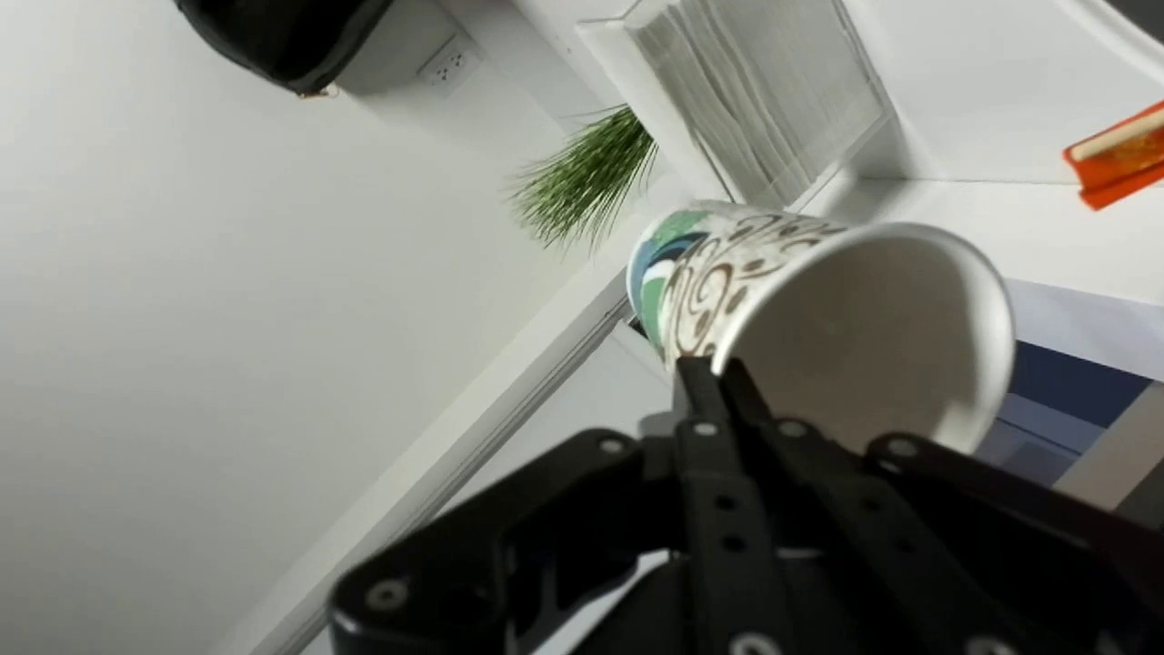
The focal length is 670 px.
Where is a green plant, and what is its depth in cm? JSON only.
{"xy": [576, 185], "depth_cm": 94.3}
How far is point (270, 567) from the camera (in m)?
1.347
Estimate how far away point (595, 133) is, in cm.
95.0
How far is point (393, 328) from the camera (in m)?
1.328
